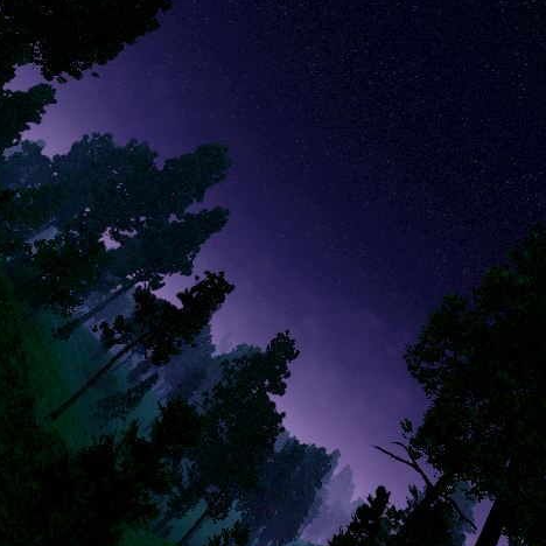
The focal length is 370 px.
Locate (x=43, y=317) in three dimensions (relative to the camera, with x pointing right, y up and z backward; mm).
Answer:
(-46428, -8933, -79723)

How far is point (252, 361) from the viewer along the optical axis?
77075mm

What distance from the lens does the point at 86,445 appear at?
210 feet

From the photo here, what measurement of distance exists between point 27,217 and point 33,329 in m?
37.6

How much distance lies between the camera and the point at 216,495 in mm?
65304

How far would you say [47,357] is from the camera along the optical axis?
53417 millimetres

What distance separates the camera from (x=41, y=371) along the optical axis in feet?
151

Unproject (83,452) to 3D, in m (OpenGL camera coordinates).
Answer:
(-6.43, -6.10, -13.49)

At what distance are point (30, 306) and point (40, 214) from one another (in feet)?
74.9

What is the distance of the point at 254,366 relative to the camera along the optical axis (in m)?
77.6

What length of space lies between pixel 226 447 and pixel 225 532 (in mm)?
51022

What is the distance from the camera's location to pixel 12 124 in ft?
238

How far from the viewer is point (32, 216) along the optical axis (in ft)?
265

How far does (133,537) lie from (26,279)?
55576mm

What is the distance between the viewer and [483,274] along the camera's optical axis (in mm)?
21155

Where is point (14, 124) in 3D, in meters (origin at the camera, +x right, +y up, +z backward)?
(-48.65, 28.42, -72.74)
